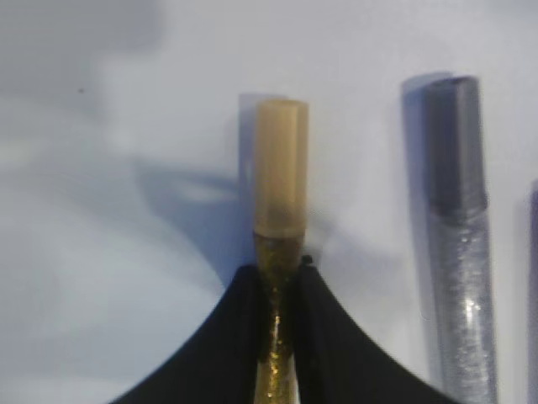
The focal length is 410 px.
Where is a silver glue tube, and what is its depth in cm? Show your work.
Position in the image: (456, 189)
Edges: (429, 243), (488, 239)
Size in pixels = sqrt((488 - 429)^2 + (243 - 239)^2) = 59 px
True size: about 1.7 cm
Distance from the camera = focal length * true size / size in pixels = 410 * 1.7 / 59 = 11.8 cm
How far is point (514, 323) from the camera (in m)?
0.129
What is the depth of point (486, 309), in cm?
12.6
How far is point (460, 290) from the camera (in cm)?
12.3
